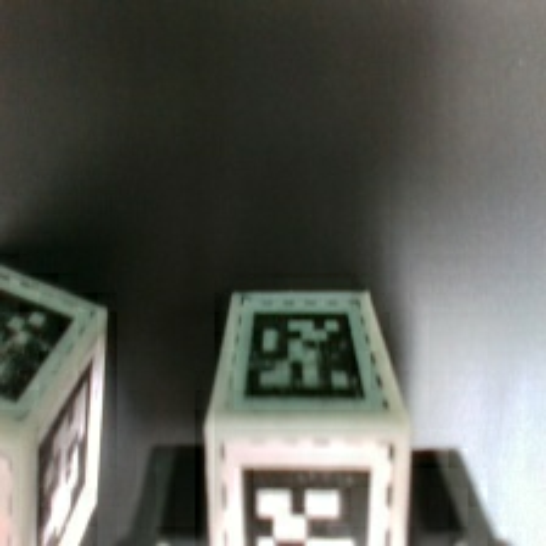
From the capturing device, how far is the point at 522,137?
7.9 centimetres

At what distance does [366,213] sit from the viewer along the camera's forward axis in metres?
0.082

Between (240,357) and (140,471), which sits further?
(140,471)

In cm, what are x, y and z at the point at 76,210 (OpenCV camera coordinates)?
(-4.3, -0.7, 8.3)

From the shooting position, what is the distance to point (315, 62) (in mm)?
77

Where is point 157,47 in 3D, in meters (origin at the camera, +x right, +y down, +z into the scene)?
(-0.024, -0.025, 0.077)

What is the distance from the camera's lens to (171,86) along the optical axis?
3.07 inches

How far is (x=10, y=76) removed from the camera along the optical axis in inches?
3.07

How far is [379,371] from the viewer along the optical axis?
0.066m

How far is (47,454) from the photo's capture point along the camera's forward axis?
0.069m

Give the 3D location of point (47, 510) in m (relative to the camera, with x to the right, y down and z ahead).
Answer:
(-0.042, 0.025, 0.071)

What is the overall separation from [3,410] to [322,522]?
53mm

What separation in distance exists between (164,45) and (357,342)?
0.050 m

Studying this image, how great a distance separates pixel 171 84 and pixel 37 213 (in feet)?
0.111

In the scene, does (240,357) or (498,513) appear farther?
(498,513)

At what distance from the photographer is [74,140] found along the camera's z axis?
0.263ft

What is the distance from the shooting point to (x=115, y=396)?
0.090m

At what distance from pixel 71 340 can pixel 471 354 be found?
0.281 feet

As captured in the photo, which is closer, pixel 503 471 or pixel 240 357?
pixel 240 357

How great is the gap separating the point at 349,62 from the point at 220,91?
0.026 meters

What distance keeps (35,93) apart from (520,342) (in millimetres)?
108
